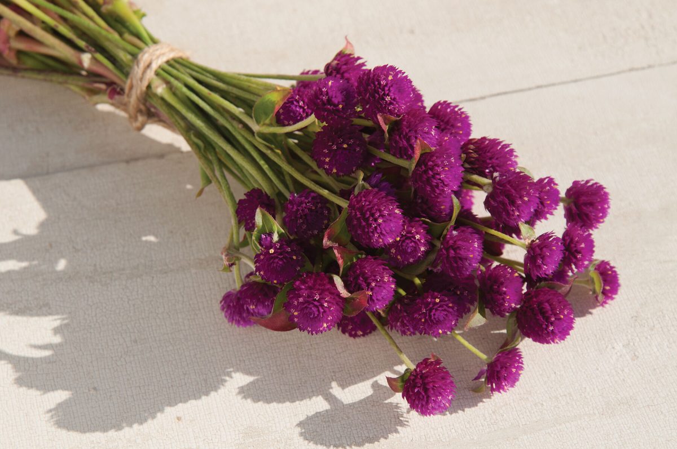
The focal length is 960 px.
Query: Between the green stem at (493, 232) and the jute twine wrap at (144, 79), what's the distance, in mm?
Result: 183 millimetres
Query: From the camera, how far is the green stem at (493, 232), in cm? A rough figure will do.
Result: 38 centimetres
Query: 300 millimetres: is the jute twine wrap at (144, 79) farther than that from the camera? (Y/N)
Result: Y
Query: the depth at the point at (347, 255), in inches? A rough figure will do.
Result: 15 inches
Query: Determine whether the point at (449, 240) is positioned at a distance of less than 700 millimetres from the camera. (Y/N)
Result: Y
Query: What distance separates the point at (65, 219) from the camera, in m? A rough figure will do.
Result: 0.47 metres
